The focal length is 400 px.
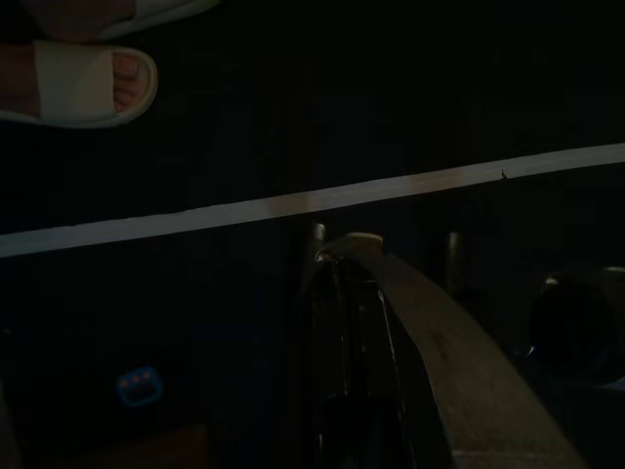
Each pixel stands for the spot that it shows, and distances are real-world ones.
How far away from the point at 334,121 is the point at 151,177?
28.0 cm

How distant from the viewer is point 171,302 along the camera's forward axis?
602 millimetres

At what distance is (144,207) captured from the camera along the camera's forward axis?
0.574 meters

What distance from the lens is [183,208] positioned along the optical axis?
1.910ft

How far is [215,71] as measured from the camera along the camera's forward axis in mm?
565

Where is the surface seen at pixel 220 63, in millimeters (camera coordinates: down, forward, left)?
(-243, 565, 136)

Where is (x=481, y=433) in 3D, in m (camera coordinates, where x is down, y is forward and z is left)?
(0.035, 0.070, -0.029)

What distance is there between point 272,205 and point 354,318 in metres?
0.527

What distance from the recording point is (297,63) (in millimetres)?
586

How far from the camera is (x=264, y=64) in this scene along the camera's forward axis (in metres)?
0.577

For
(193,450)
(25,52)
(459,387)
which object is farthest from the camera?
(193,450)

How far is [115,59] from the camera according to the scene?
1.734ft

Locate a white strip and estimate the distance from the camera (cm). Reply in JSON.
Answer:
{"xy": [292, 203], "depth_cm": 60.5}

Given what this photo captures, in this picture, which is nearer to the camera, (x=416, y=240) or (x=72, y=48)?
(x=72, y=48)

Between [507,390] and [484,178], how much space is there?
639 millimetres

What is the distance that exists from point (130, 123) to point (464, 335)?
0.581 m

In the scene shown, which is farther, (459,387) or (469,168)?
(469,168)

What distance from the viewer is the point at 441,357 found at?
7.7 cm
